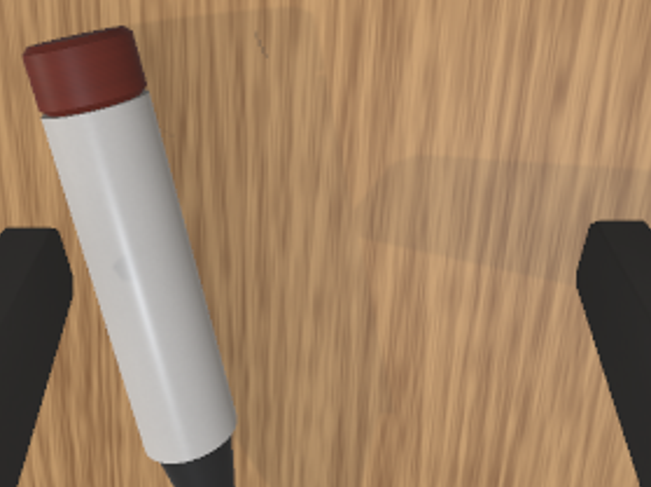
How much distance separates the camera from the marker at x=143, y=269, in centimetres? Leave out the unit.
10.6
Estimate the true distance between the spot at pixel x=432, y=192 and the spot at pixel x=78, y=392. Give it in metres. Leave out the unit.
0.077
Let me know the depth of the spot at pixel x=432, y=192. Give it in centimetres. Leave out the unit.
10.8
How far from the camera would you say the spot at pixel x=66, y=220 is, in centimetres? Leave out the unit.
12.3
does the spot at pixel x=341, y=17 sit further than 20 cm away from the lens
no
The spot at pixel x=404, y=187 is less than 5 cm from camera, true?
no
